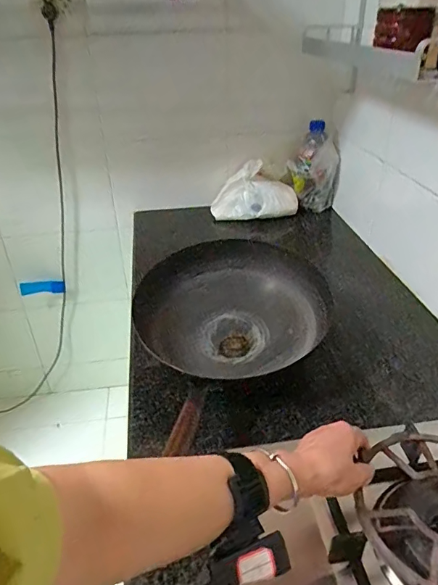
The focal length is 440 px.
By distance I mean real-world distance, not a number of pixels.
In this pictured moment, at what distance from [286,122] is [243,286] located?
0.841 m

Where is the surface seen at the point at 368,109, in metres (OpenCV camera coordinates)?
(0.335, -0.413, 0.994)

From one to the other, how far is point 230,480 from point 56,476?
0.452ft

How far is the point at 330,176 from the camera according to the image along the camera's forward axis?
3.775 feet

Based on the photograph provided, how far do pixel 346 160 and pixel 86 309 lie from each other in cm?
92.2

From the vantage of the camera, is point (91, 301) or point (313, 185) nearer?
point (313, 185)

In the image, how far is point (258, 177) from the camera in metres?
1.176

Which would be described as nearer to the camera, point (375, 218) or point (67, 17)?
point (67, 17)

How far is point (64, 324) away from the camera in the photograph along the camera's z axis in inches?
58.46

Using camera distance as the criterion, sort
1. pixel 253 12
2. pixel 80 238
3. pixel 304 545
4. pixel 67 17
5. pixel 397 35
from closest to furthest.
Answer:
pixel 304 545 → pixel 397 35 → pixel 67 17 → pixel 253 12 → pixel 80 238

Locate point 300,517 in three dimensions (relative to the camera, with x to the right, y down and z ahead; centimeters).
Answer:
(10.9, 30.1, 60.0)

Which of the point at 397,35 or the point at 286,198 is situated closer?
the point at 397,35

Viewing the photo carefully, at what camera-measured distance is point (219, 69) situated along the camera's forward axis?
1236mm

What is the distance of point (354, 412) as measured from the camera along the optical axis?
64.9 cm

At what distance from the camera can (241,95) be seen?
4.376ft

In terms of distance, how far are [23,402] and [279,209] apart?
1.099m

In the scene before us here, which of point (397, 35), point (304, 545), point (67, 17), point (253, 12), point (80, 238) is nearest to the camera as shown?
point (304, 545)

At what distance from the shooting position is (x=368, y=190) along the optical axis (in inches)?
43.54

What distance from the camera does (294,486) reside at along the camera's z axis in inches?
15.27

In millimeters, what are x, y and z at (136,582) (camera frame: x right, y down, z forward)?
(-85, 299, 462)

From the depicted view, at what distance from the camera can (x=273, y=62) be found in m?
1.256

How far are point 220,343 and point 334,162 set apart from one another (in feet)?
2.047

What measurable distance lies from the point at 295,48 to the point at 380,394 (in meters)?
0.996
